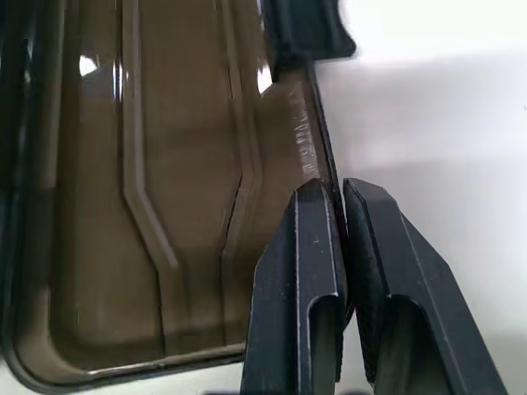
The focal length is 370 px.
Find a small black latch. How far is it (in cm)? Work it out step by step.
Position in the image: (306, 31)
Opposite edges: (262, 15), (337, 2)
Apparent size = sqrt((337 - 262)^2 + (15 - 2)^2) = 76 px
Physical size: about 2.5 cm
Distance = focal length * physical size / apparent size = 370 * 2.5 / 76 = 12.2 cm
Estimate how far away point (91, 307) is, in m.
0.095
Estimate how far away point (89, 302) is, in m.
0.096
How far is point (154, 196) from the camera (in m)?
0.104
